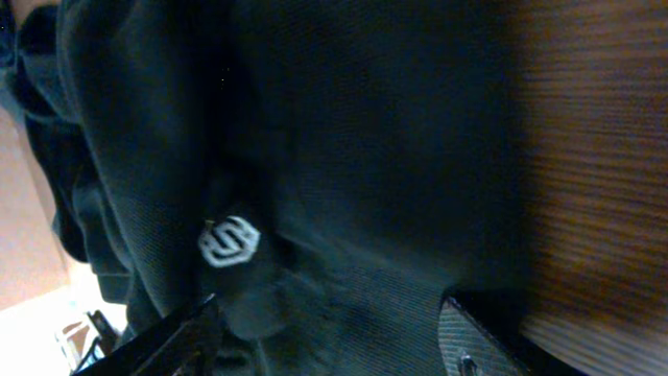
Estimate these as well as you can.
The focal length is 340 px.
The black garment seen at 307,116 sits 0.06 m from the gripper's fingertips.
